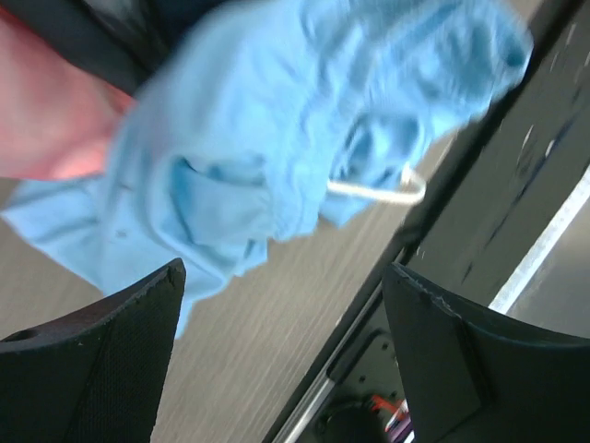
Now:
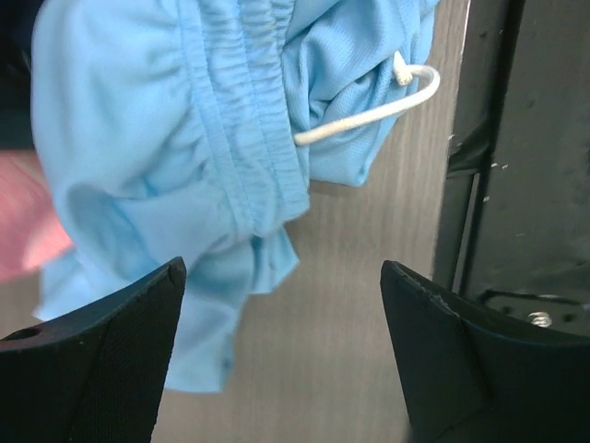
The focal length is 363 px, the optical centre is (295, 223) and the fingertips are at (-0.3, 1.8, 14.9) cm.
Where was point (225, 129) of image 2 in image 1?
[289, 157]
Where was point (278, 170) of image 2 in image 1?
[307, 198]
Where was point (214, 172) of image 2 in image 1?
[270, 184]
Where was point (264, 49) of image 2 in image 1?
[342, 120]
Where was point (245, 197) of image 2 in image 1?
[282, 209]
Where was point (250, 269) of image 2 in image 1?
[241, 256]
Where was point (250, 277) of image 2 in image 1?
[239, 261]
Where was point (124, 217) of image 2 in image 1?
[180, 181]
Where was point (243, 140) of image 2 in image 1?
[297, 170]
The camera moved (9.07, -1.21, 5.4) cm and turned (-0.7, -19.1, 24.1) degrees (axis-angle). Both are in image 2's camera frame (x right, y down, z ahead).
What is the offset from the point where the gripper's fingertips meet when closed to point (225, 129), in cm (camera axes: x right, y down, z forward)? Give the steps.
Same point in image 1: (289, 157)
Lens distortion: small
With the camera's turn undone = (289, 157) rotated by (0.7, 19.1, -24.1) degrees = (381, 133)
Parallax in x = 381 − 225 = 156 px
Pixels from centre = 381 − 295 = 86 px
Depth = (focal length × move right − pixels from centre × move ahead) ÷ parallax = (363 × 9.07 − 86 × 5.4) ÷ 156 = (3292.41 − 464.4) ÷ 156 = 2828.01 ÷ 156 = 18.1 cm
Right of the camera = (x − centre x) × depth ÷ focal length = (225 − 295) × 18.1 ÷ 363 = -3.5 cm
Down from the camera = (y − centre y) × depth ÷ focal length = (129 − 223) × 18.1 ÷ 363 = -4.7 cm
Offset = (right, down, depth) − fingertips = (-3.5, -4.7, 18.1) − (-0.3, 1.8, 14.9) = (-3.2, -6.5, 3.2) cm
Would the fingertips close on that exact spot? no
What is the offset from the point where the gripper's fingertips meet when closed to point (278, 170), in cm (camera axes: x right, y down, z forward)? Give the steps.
Same point in image 1: (307, 198)
Lens distortion: small
With the camera's turn undone = (307, 198) rotated by (0.7, 19.1, -24.1) degrees = (417, 163)
Parallax in x = 417 − 278 = 139 px
Pixels from centre = 417 − 295 = 122 px
Depth = (focal length × move right − pixels from centre × move ahead) ÷ parallax = (363 × 9.07 − 122 × 5.4) ÷ 139 = (3292.41 − 658.8) ÷ 139 = 2633.61 ÷ 139 = 18.9 cm
Right of the camera = (x − centre x) × depth ÷ focal length = (278 − 295) × 18.9 ÷ 363 = -0.9 cm
Down from the camera = (y − centre y) × depth ÷ focal length = (170 − 223) × 18.9 ÷ 363 = -2.8 cm
Offset = (right, down, depth) − fingertips = (-0.9, -2.8, 18.9) − (-0.3, 1.8, 14.9) = (-0.6, -4.6, 4.0) cm
Would the fingertips close on that exact spot? no
